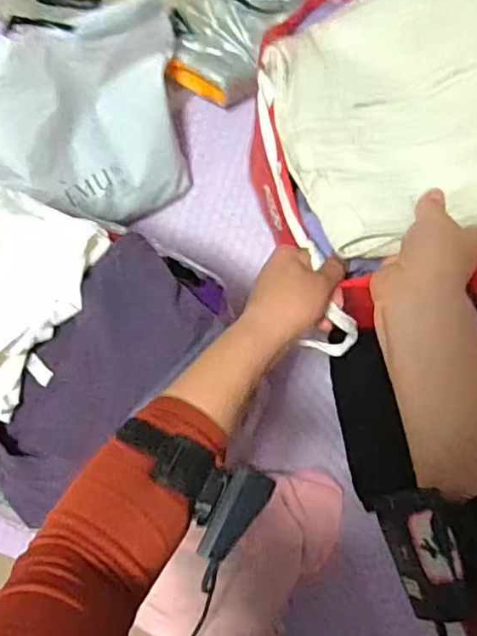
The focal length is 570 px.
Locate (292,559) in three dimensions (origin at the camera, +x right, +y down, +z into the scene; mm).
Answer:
(69, 320, 750)

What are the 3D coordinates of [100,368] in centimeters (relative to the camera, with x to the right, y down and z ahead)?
(-12.7, 4.7, 50.8)

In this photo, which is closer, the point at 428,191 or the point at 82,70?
the point at 428,191

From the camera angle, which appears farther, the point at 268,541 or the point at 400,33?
the point at 268,541

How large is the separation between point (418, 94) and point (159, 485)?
36.9 cm

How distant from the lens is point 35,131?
68.8cm

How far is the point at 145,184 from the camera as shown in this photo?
0.768m

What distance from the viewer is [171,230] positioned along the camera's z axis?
0.842 metres

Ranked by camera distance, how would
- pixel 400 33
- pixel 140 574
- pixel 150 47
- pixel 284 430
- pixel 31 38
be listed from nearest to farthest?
pixel 140 574
pixel 400 33
pixel 31 38
pixel 150 47
pixel 284 430

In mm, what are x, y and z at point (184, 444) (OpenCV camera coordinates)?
(-37, 86, 379)

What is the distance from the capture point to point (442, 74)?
0.483 meters

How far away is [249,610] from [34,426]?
15.81 inches

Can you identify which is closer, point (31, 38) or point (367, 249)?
point (367, 249)

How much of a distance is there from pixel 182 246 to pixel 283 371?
234 mm

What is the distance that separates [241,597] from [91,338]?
42.5 centimetres

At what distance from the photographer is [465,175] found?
1.524ft

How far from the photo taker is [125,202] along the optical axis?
0.767 meters

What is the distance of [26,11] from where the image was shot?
0.856 metres

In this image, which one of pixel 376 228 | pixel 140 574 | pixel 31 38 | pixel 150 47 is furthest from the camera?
pixel 150 47

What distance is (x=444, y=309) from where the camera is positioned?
1.258 ft

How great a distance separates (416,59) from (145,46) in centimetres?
38.3

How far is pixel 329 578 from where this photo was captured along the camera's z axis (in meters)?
0.753

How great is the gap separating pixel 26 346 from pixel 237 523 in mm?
255
